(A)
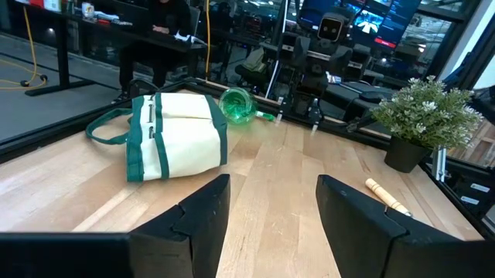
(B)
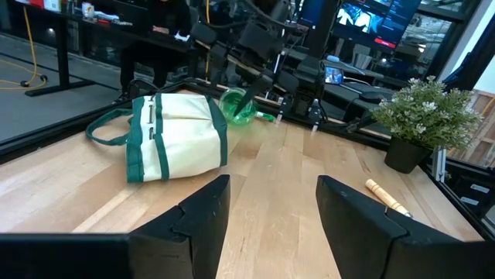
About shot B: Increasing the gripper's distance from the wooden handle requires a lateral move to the left.
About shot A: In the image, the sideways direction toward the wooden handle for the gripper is right.
